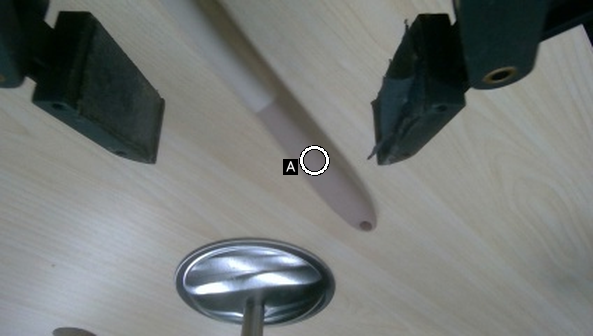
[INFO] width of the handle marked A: 2.2 centimetres
